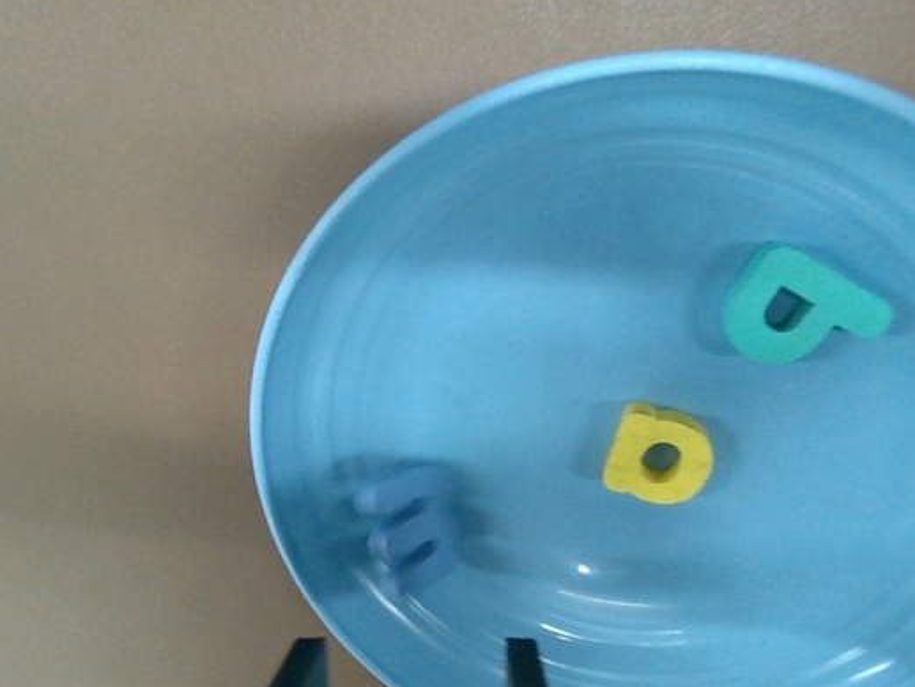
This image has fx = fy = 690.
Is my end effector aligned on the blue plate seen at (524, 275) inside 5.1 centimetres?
no
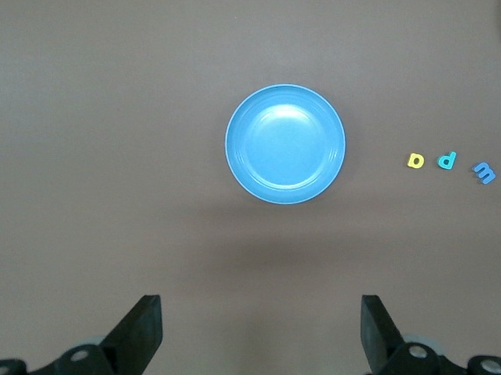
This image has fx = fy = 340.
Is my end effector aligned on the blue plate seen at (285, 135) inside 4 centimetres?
no
